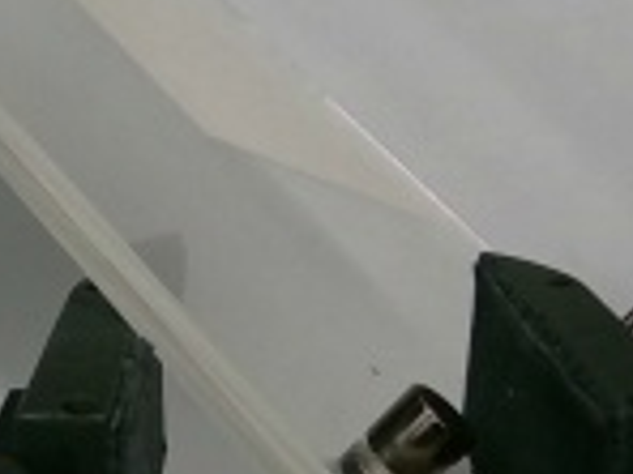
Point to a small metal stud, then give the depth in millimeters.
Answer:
(404, 441), 96 millimeters

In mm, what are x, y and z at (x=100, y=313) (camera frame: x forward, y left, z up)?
(93, 22, -8)

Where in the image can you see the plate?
[190,83]

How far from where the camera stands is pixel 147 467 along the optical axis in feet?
0.282

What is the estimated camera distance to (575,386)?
3.15 inches

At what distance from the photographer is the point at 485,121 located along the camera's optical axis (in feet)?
1.152

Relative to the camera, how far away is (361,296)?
29.6 centimetres

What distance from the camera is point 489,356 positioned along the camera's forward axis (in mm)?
97

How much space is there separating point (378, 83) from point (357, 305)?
0.323 feet

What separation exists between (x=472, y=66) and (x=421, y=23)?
0.028m

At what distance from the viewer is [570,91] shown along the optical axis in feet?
1.211

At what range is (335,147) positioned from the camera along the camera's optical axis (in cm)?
32.9

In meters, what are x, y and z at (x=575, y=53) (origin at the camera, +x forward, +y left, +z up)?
(0.383, -0.102, 0.073)

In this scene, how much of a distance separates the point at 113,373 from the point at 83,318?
0.013 meters

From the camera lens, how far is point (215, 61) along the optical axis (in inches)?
13.39
